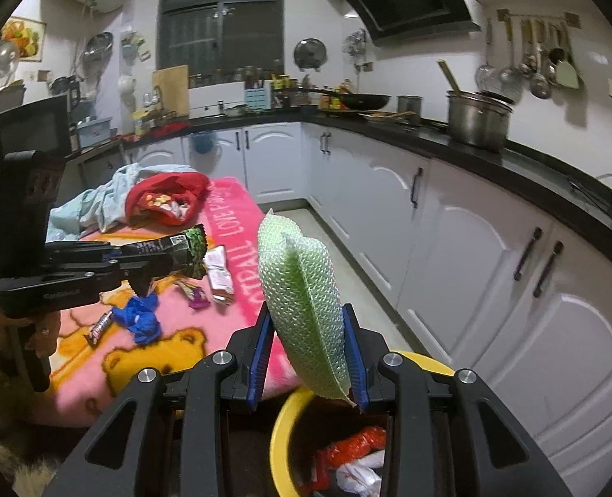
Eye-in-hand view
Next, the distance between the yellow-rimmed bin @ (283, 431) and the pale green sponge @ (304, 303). 9.3in
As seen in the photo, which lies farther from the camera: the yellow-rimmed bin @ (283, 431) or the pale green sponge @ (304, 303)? The yellow-rimmed bin
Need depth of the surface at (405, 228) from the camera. 31.2in
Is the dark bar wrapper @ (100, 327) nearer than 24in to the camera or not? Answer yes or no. Yes
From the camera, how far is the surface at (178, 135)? 54.8in
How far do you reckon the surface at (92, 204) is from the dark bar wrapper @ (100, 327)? 19.1in
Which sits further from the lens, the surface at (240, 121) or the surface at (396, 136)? The surface at (240, 121)
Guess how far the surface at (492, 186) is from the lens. 16.9in
